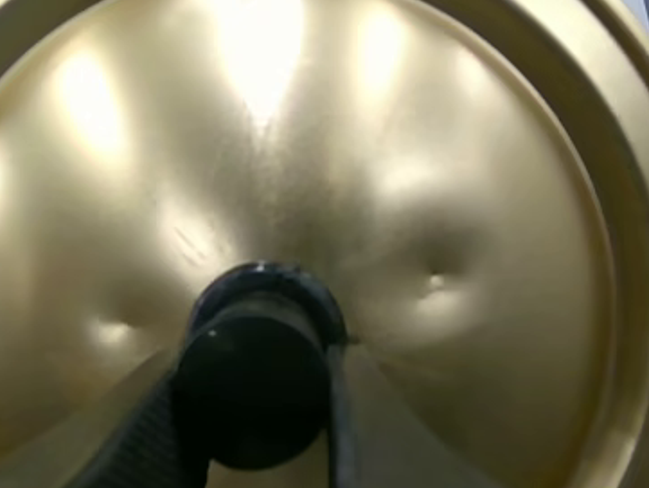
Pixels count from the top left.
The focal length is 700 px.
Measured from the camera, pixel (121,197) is 0.153 m away.
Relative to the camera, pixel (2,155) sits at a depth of 0.155 m.
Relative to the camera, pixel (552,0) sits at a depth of 0.143 m.
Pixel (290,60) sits 0.150 m from the camera.
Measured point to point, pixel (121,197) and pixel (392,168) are 0.059 m apart.
